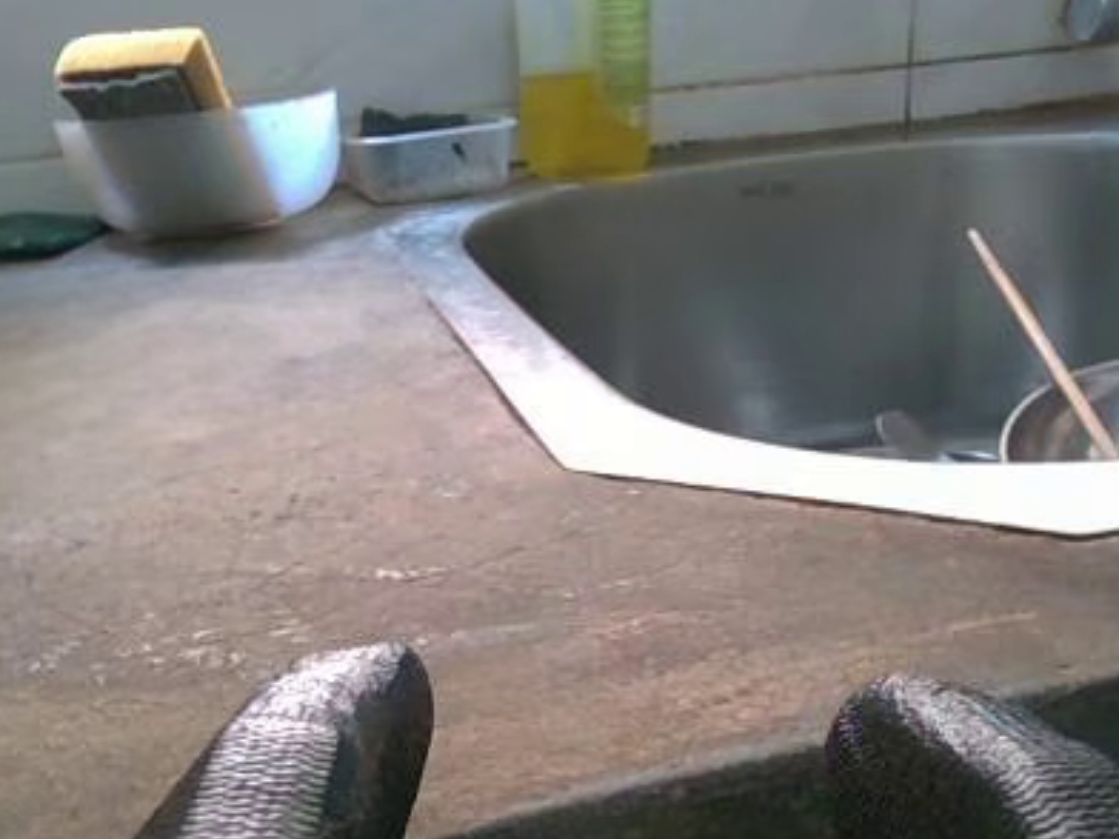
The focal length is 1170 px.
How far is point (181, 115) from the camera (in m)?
0.508
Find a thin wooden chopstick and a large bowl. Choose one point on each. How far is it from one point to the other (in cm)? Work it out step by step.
Thin wooden chopstick: at (989, 258), depth ≈ 61.1 cm
Large bowl: at (215, 172), depth ≈ 52.7 cm
Difference in the image plane ≈ 38.4 cm
Depth difference = 61.1 - 52.7 = 8.4 cm
Straight-line distance = √(difference in the image plane² + depth difference²) = √(38.4² + 8.4²) = 39.3 cm
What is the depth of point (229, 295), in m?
0.443
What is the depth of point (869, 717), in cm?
9.9
